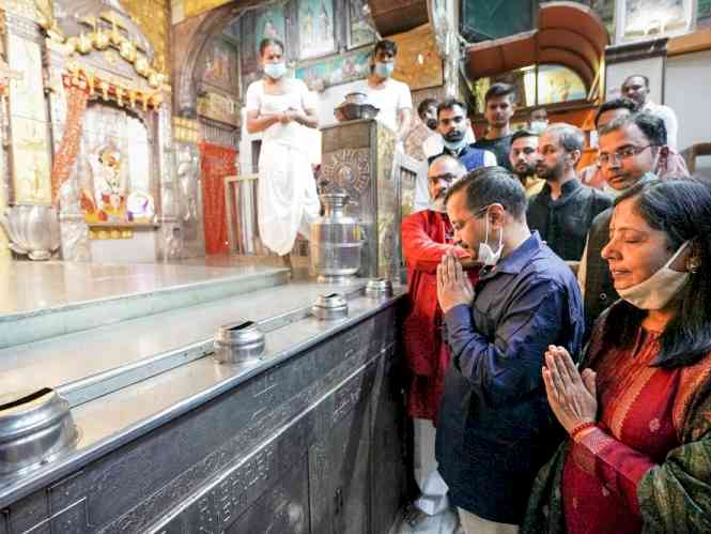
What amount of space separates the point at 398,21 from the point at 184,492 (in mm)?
6354

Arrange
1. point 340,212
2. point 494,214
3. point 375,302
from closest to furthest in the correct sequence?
1. point 494,214
2. point 375,302
3. point 340,212

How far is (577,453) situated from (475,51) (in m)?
9.60

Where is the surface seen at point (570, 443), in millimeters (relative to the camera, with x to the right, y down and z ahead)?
(720, 592, 1303)

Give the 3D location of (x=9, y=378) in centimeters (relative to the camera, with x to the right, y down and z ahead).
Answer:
(-106, 34, 116)

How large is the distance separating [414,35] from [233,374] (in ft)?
20.3

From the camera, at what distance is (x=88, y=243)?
22.8 ft

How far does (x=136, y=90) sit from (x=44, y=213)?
3076mm

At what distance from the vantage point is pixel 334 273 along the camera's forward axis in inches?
115

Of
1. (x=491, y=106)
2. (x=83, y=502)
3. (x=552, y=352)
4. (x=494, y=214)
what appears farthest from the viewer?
(x=491, y=106)

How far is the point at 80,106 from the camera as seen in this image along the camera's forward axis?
6.82 metres

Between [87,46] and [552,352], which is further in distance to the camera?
[87,46]

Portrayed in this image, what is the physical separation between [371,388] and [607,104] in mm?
2841

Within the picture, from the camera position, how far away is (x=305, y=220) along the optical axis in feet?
12.5

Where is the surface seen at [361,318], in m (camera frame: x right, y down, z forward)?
(0.03, 0.27, 2.00)

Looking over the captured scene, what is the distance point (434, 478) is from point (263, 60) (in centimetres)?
374

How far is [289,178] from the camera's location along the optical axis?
146 inches

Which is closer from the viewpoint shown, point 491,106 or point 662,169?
point 662,169

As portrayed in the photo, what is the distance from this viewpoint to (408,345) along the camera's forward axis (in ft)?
8.03

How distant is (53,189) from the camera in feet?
21.2

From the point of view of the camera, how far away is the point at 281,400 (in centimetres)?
134

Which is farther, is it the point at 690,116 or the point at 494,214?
the point at 690,116

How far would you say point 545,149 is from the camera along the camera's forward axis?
2.48 metres
